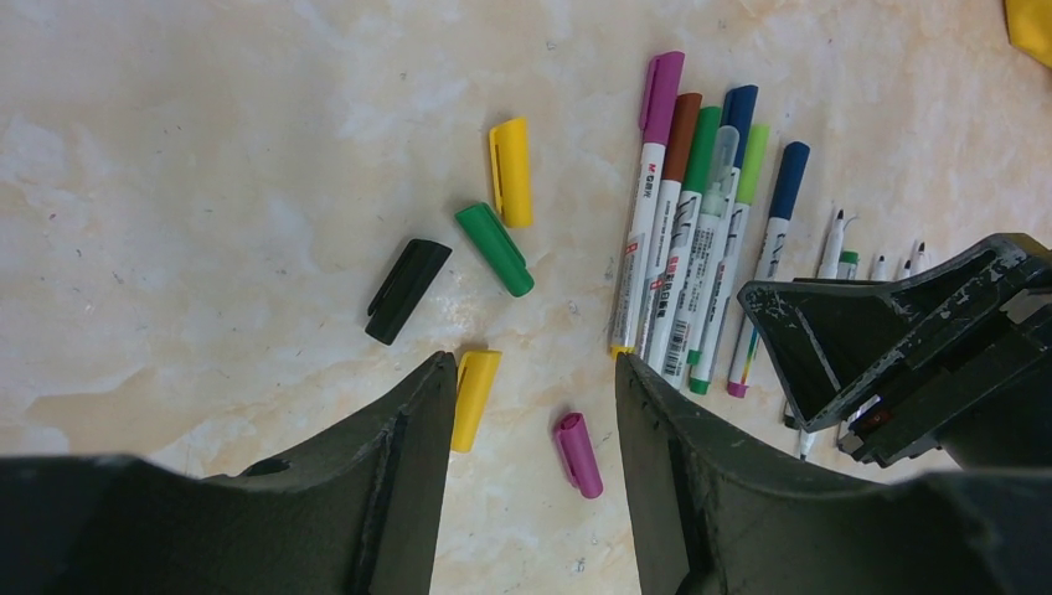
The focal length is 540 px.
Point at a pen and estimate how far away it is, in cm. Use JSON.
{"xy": [666, 65], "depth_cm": 23.5}
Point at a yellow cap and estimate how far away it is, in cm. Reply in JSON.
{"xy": [509, 136], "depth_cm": 20.3}
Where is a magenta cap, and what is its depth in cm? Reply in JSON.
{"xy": [571, 430], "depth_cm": 23.5}
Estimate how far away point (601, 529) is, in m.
0.265
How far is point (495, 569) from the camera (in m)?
0.237
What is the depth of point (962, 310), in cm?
17.6
